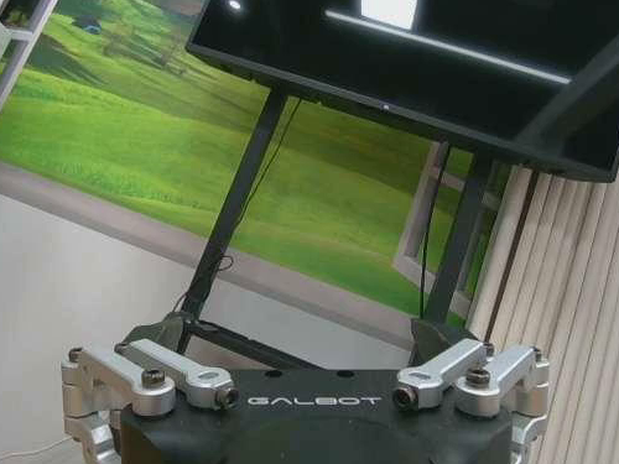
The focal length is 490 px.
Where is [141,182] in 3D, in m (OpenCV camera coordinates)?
(-0.449, -0.132, 1.262)

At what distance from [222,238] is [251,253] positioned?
142 mm

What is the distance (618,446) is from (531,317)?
11.57 inches

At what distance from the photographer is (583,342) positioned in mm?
1074

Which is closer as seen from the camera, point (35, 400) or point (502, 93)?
point (502, 93)

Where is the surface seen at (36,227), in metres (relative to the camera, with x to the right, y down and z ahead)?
(-0.727, -0.012, 1.236)

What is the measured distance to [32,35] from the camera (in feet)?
4.36

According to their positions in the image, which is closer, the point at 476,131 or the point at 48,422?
the point at 476,131

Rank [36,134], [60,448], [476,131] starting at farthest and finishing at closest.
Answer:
[36,134] > [60,448] > [476,131]

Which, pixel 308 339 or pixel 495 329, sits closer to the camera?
pixel 495 329

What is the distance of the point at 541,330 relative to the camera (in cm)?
107.8

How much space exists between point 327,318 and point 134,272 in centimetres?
50.5

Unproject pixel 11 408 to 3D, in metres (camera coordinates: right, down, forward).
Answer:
(-0.740, 0.442, 1.158)

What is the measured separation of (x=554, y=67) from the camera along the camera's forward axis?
1053 mm

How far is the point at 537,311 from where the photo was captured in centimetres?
108.4

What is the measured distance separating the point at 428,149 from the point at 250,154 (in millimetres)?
478

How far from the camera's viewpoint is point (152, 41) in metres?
1.33

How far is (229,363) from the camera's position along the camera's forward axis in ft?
3.76

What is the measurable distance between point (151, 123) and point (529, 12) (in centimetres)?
95.5

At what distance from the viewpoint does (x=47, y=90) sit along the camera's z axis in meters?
1.30

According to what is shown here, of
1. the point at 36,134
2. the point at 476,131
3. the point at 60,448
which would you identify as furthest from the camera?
the point at 36,134

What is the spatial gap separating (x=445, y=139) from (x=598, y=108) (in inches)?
12.18

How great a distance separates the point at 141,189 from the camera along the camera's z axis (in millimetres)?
1258
